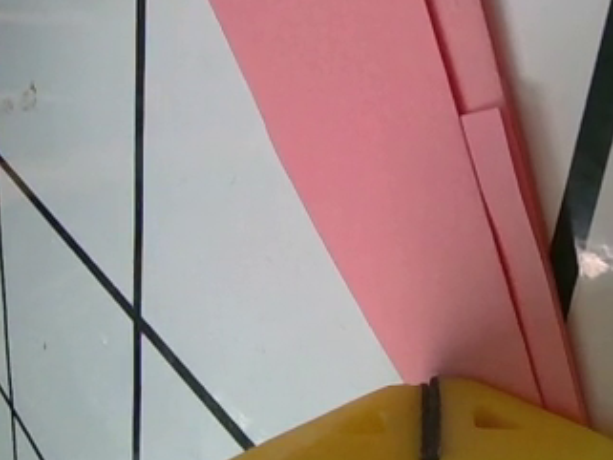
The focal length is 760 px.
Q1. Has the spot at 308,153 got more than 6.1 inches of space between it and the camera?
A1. no

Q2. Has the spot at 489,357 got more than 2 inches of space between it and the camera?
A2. yes

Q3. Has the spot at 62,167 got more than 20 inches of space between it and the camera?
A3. no

